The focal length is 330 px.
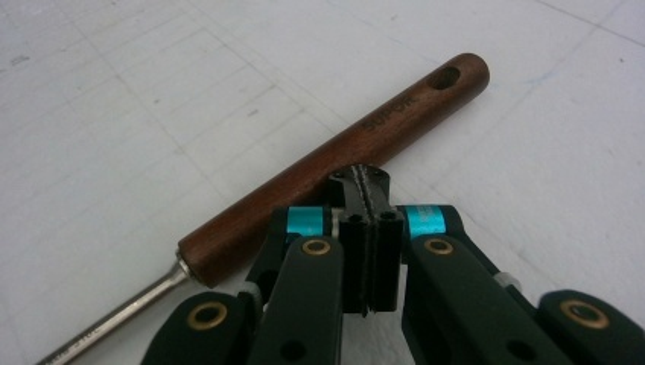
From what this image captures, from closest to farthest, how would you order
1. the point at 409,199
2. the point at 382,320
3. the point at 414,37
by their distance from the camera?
the point at 382,320 → the point at 409,199 → the point at 414,37

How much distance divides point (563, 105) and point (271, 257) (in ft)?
0.44

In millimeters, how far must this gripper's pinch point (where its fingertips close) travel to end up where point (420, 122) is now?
39

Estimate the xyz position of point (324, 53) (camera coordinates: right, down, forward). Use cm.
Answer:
(0.1, -6.0, 15.4)

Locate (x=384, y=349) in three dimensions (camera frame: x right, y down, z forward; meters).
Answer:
(0.017, 0.047, 0.092)

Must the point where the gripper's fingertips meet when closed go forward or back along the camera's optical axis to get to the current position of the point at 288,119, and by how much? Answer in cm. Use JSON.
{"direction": "forward", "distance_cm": 2.2}

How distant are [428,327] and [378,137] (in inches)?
2.63

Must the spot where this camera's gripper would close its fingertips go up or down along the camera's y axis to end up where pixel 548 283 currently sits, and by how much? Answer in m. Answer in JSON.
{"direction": "down", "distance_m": 0.024}

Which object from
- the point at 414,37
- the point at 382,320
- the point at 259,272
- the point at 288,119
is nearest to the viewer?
the point at 259,272

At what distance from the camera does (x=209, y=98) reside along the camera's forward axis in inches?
5.61

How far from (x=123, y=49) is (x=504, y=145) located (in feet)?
0.58

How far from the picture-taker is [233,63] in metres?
0.15

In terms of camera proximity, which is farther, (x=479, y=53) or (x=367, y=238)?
(x=479, y=53)

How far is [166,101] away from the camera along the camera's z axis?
14.3 cm

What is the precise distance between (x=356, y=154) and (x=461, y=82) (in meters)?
0.06

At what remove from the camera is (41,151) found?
0.13m

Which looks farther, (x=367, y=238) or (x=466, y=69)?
(x=466, y=69)

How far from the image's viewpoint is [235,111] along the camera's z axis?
138 millimetres

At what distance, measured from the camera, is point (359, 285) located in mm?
75

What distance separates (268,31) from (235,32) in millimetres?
17

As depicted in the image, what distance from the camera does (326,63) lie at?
0.493ft

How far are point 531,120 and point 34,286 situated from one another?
0.18m

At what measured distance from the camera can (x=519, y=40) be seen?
153 millimetres

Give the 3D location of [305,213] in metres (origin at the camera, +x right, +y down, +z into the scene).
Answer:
(-0.004, 0.008, 0.081)

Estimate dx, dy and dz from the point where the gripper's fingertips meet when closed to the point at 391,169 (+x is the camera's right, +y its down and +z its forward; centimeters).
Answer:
(1.7, -1.1, 0.8)

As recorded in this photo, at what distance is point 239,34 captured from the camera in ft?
0.54
